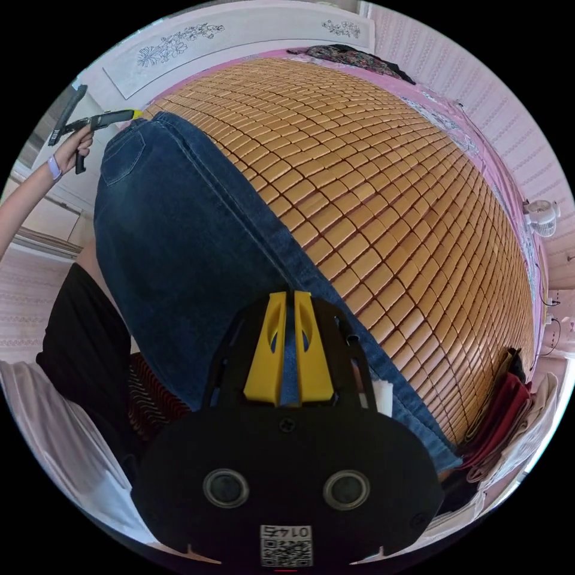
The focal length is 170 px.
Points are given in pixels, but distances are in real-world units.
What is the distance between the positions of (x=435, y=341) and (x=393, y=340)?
0.265 feet

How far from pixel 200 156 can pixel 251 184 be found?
0.376 ft

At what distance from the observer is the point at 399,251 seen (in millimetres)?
198

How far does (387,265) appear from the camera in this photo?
196mm

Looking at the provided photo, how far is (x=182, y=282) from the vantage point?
17.1 cm

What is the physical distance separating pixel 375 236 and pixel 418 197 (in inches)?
5.56

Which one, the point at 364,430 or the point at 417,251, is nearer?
the point at 364,430

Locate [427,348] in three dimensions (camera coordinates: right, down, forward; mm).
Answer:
(200, 80, 186)

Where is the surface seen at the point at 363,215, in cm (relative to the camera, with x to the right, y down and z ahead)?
(10.2, -10.5, 20.1)

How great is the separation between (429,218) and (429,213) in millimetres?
10

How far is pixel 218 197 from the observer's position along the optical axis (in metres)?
0.18

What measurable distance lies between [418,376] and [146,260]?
41.0 cm

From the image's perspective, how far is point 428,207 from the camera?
207 mm

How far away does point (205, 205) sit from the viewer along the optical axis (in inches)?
7.23

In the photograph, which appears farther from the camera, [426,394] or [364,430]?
[426,394]

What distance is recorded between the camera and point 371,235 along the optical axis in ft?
0.65

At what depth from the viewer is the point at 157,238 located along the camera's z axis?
0.18 m

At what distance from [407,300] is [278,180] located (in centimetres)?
23.8

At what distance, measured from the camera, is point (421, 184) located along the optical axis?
210 mm

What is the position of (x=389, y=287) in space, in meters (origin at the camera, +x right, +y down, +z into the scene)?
(0.129, -0.008, 0.194)

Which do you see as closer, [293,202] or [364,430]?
[364,430]
